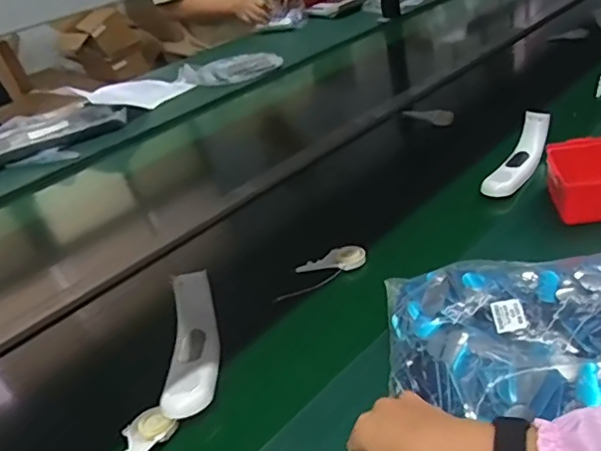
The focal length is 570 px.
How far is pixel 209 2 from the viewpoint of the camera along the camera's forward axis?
179.7cm

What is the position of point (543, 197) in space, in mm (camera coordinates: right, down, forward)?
(350, -42, 776)

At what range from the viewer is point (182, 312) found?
0.72m

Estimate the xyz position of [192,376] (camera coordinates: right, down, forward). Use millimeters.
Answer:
(-107, 157, 624)

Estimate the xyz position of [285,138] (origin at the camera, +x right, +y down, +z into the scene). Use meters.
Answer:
(-0.044, -0.334, 2.308)

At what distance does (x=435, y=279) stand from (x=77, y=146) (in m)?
0.90

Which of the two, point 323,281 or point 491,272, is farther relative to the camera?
point 323,281

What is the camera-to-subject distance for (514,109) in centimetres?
162.0

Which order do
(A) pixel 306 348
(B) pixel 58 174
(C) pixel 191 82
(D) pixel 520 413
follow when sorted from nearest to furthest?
(D) pixel 520 413
(A) pixel 306 348
(B) pixel 58 174
(C) pixel 191 82

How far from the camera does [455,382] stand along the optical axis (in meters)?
0.50

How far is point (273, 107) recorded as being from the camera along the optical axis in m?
2.23

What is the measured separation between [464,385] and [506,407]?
44mm

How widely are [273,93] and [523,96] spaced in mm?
949

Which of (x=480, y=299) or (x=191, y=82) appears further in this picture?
(x=191, y=82)

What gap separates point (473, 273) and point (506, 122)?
1.17 metres

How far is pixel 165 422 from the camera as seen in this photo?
1.976ft

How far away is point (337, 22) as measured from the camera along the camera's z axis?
177.6cm

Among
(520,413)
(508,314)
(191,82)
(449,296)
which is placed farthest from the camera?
(191,82)

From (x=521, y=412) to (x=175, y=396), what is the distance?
34.2cm

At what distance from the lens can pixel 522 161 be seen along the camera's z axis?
0.86 meters

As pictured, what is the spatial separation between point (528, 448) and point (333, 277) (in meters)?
0.41

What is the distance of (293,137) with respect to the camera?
229.7 cm

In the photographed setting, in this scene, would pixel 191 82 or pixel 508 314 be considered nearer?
pixel 508 314
